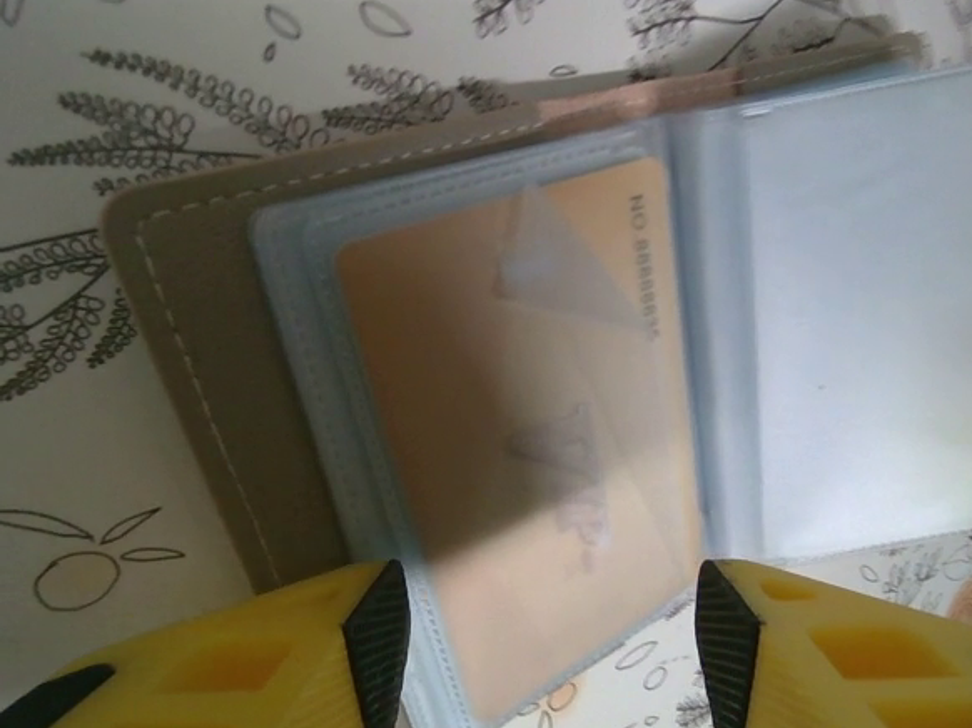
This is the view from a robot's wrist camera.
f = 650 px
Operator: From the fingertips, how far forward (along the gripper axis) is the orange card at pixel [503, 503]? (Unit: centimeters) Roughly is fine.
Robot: ~1 cm.
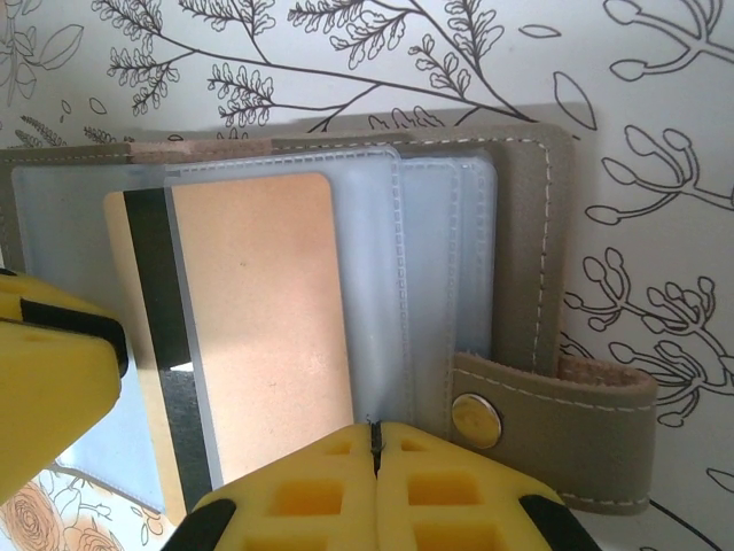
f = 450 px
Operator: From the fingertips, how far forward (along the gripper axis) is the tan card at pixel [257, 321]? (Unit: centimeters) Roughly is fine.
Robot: ~1 cm.
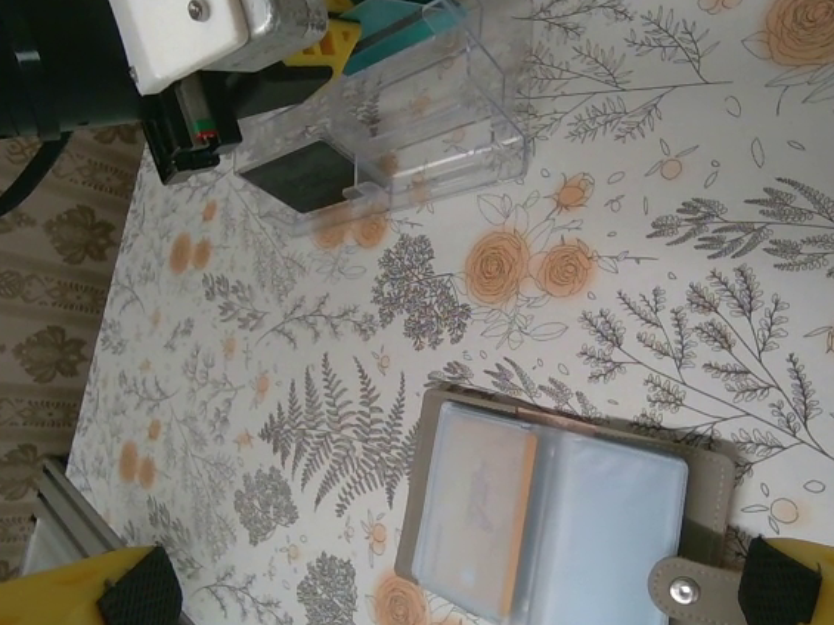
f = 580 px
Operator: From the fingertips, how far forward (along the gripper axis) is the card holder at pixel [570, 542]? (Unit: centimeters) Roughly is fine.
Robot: ~12 cm.
